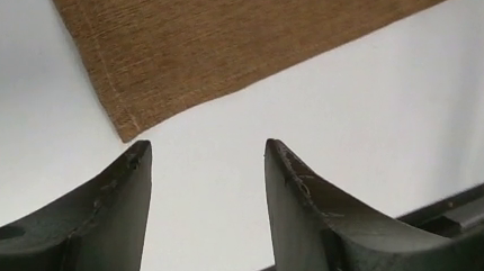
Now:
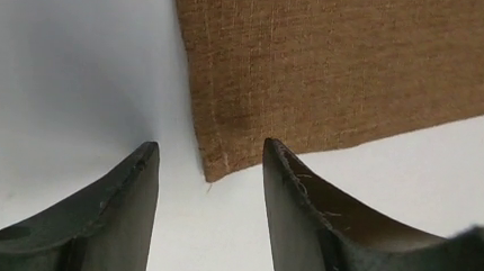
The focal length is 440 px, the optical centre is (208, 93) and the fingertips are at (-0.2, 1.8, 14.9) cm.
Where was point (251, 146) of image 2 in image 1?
[153, 106]
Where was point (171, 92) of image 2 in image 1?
[70, 74]
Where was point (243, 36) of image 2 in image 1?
[119, 17]
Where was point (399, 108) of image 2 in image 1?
[272, 49]
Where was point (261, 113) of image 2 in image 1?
[153, 76]
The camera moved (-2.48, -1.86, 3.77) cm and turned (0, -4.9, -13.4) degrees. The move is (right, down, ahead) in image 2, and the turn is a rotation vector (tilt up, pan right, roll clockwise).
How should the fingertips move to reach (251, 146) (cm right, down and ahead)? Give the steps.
In image 1: (153, 106)
Lens distortion: small
Without the rotation = (153, 106) rotated by (0, 4.9, 13.4) degrees = (189, 97)
Disparity in x = 189 − 251 = -62 px
Pixels from centre = 189 − 208 = -19 px
Depth = (focal length × move right − pixels from centre × move ahead) / disparity = (440 × (-2.48) − (-19) × 3.77) / (-62) = (-1091.2 − (-71.63)) / (-62) = -1019.57 / (-62) = 16.4 cm
Right of the camera = (x − centre x) × depth / focal length = (251 − 208) × 16.4 / 440 = 1.6 cm
Down from the camera = (y − centre y) × depth / focal length = (146 − 93) × 16.4 / 440 = 2.0 cm
Offset = (right, down, depth) − fingertips = (1.6, 2.0, 16.4) − (-0.2, 1.8, 14.9) = (1.8, 0.2, 1.5) cm
If I closed now, would that point be between the fingertips? maybe
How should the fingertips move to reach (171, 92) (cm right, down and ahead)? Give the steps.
In image 1: (70, 74)
Lens distortion: small
Without the rotation = (70, 74) rotated by (0, 4.9, 13.4) degrees = (118, 48)
Disparity in x = 118 − 171 = -53 px
Pixels from centre = 118 − 208 = -90 px
Depth = (focal length × move right − pixels from centre × move ahead) / disparity = (440 × (-2.48) − (-90) × 3.77) / (-53) = (-1091.2 − (-339.3)) / (-53) = -751.9 / (-53) = 14.2 cm
Right of the camera = (x − centre x) × depth / focal length = (171 − 208) × 14.2 / 440 = -1.2 cm
Down from the camera = (y − centre y) × depth / focal length = (92 − 93) × 14.2 / 440 = 0.0 cm
Offset = (right, down, depth) − fingertips = (-1.2, 0.0, 14.2) − (-0.2, 1.8, 14.9) = (-1.0, -1.8, -0.7) cm
If I closed now, would that point be between the fingertips? maybe
